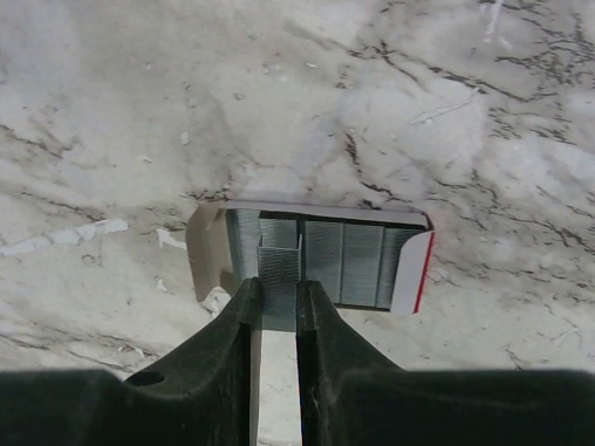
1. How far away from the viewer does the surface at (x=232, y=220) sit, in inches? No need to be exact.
6 in
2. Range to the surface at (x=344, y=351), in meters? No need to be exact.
0.09 m
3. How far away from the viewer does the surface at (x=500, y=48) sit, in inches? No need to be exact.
5 in
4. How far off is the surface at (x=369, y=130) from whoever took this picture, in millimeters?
136 mm
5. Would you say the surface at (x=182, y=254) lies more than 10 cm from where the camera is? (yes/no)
yes
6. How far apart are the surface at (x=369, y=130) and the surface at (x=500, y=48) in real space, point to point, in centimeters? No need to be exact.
4 cm
